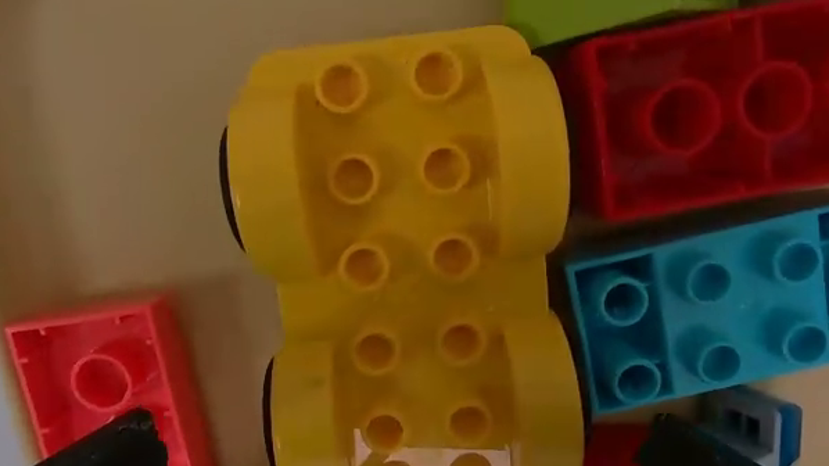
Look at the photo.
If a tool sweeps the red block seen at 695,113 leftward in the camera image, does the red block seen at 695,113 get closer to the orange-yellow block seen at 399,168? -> yes
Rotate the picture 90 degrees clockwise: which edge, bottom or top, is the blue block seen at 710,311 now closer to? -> bottom
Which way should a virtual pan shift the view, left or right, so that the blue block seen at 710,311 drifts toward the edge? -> left
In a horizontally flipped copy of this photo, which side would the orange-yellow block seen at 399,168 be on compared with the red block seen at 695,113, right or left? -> right
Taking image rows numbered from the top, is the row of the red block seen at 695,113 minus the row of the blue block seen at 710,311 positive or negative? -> negative
